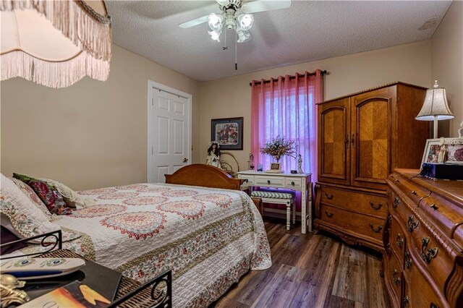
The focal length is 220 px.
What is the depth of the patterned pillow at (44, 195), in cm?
148.3
